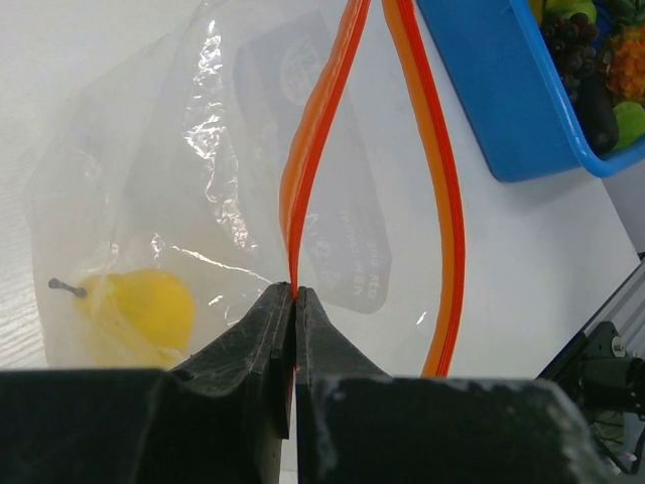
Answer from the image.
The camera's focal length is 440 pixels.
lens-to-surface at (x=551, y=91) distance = 17.2 in
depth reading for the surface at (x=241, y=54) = 16.0 in
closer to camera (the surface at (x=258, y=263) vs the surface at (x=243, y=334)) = the surface at (x=243, y=334)
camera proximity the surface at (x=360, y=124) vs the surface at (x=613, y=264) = the surface at (x=360, y=124)
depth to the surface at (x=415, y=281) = 17.9 in
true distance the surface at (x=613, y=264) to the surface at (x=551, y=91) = 13.4 in
